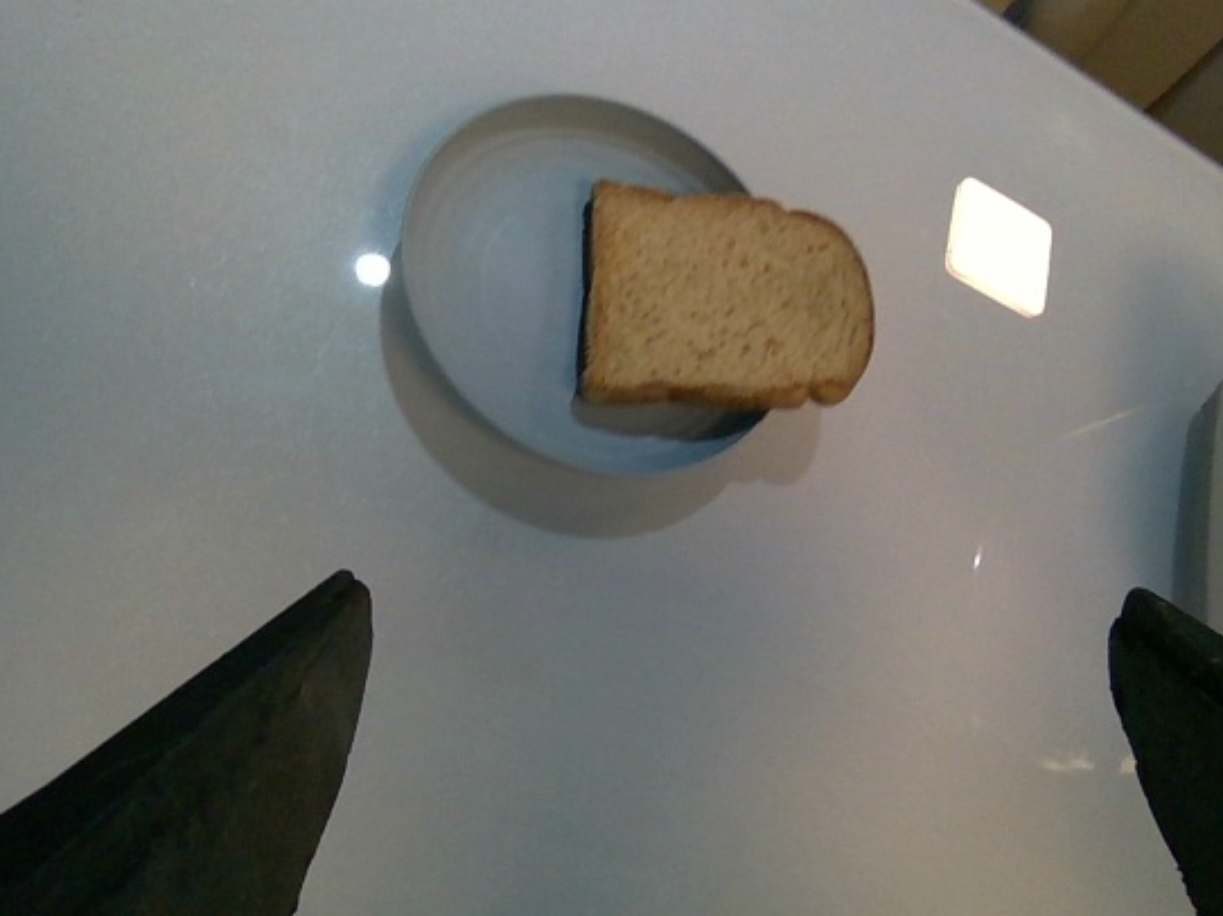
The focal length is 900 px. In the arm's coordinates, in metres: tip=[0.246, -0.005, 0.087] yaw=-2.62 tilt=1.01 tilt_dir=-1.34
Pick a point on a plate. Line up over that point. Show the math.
Plate: at (490, 251)
Going straight down, the gripper lands at: (350, 756)
Error right in the picture: about 0.028 m
Error up in the picture: about 0.219 m
Picture right, in the arm's axes = (cos(yaw), sin(yaw)) = (cos(-2.62), sin(-2.62)) = (-0.867, -0.498)
Picture up, in the arm's axes = (-sin(yaw), cos(yaw)) = (0.498, -0.867)
Move = error right * picture right + error up * picture up = 0.028 * (-0.867, -0.498) + 0.219 * (0.498, -0.867) = (0.085, -0.204) m
Target = tip + move = (0.246, -0.005) + (0.085, -0.204) = (0.331, -0.209) m
Length of the move = sqrt(0.085^2 + (-0.204)^2) = 0.221 m
Lined up before the move (within 0.02 m)? 0.221 >= 0.02, so no
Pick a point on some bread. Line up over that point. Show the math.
Bread: at (727, 301)
Going straight down, the gripper lands at: (350, 756)
Error right in the picture: about 0.132 m
Error up in the picture: about 0.201 m
Picture right, in the arm's axes = (cos(yaw), sin(yaw)) = (cos(-2.62), sin(-2.62)) = (-0.867, -0.498)
Picture up, in the arm's axes = (-sin(yaw), cos(yaw)) = (0.498, -0.867)
Move = error right * picture right + error up * picture up = 0.132 * (-0.867, -0.498) + 0.201 * (0.498, -0.867) = (-0.014, -0.240) m
Target = tip + move = (0.246, -0.005) + (-0.014, -0.240) = (0.232, -0.245) m
Length of the move = sqrt((-0.014)^2 + (-0.240)^2) = 0.240 m
Lined up before the move (within 0.02 m)? 0.240 >= 0.02, so no
